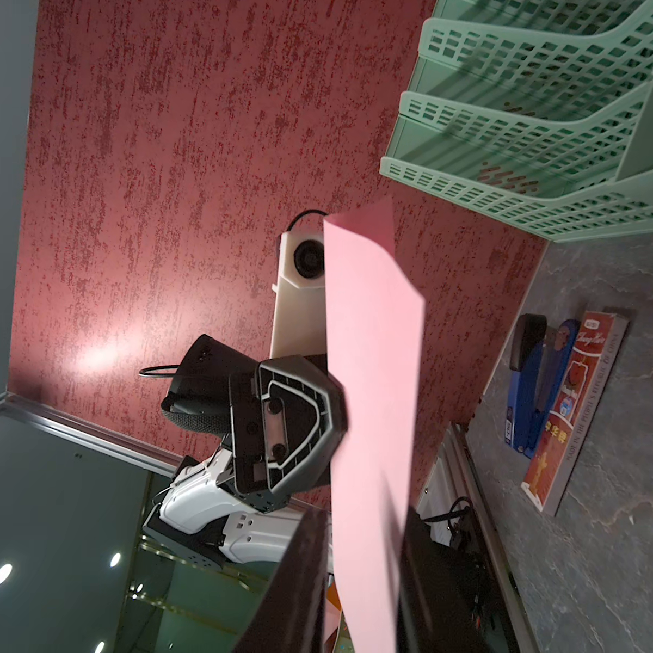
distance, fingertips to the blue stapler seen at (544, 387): 0.385 m
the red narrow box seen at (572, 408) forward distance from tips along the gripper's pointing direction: 0.229 m
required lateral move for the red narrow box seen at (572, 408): right
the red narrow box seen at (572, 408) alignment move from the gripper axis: 0.216 m to the right, then 0.149 m down
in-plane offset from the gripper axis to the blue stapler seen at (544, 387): 0.213 m to the right, then 0.161 m down
